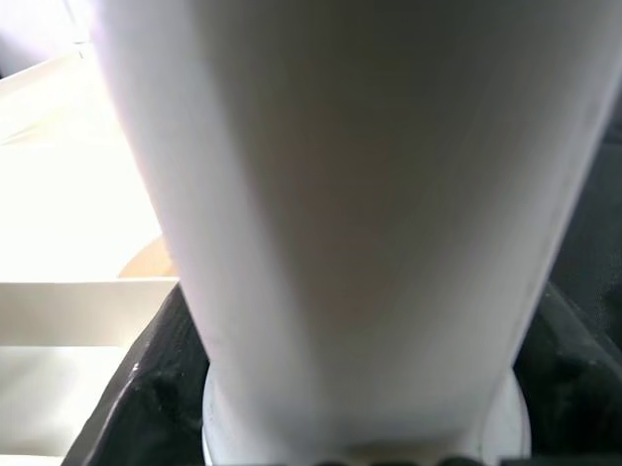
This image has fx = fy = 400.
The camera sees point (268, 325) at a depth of 5.7 centimeters.
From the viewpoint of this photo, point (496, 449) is 6.0 centimeters away.
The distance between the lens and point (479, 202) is 4.8 centimeters.
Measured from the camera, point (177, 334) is 6.4 centimeters away.
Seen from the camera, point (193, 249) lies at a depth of 5.6 centimeters.
